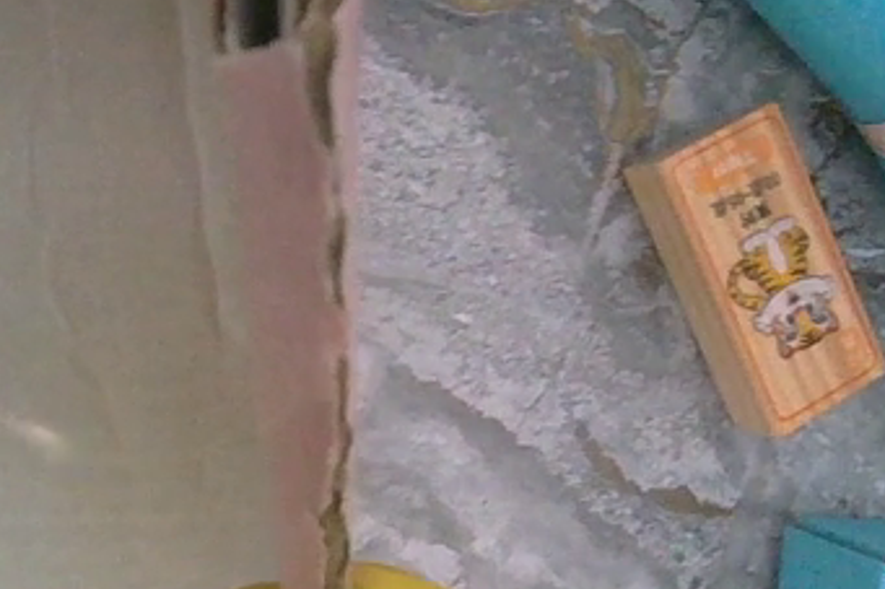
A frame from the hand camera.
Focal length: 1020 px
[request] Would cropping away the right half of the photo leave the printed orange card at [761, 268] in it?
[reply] no
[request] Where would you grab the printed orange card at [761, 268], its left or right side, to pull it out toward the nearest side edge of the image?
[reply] right
